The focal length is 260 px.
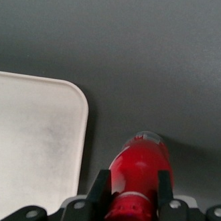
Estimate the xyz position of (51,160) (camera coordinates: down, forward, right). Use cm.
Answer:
(5.8, 31.8, -6.7)

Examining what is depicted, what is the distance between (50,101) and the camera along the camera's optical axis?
315mm

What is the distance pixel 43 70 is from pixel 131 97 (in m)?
0.109

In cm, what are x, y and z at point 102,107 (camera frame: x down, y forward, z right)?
(-0.4, 30.5, -0.8)

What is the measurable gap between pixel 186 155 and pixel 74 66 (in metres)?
0.166

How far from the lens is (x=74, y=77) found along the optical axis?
0.309 metres

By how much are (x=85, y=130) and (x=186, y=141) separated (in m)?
0.117

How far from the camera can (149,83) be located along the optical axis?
294mm

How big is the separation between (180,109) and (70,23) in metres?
0.164

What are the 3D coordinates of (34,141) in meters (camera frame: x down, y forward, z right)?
(0.036, 0.321, -0.088)

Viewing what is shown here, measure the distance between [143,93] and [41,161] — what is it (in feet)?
0.471

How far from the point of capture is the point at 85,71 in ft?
1.006

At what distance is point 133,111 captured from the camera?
11.77 inches

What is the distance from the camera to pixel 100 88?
0.999 feet

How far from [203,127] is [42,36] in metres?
0.216

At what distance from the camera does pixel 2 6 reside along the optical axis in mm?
320

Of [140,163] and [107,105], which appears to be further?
[107,105]

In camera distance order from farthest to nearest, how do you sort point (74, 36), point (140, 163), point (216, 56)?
point (74, 36), point (216, 56), point (140, 163)

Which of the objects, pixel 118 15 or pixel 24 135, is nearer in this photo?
pixel 118 15

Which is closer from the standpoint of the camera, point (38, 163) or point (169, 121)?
point (169, 121)

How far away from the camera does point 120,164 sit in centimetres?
16.7

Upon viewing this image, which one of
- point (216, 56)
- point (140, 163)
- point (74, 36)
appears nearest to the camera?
point (140, 163)

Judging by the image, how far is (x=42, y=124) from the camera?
0.318 metres
